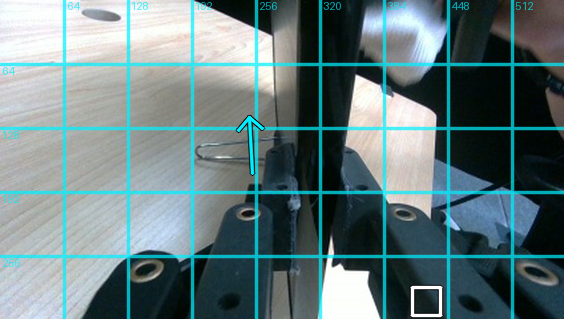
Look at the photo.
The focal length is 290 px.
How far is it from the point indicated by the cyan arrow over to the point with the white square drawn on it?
Around 11.5 inches.
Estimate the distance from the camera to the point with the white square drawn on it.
Around 2.0 inches.
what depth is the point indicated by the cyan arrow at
Around 12.8 inches.
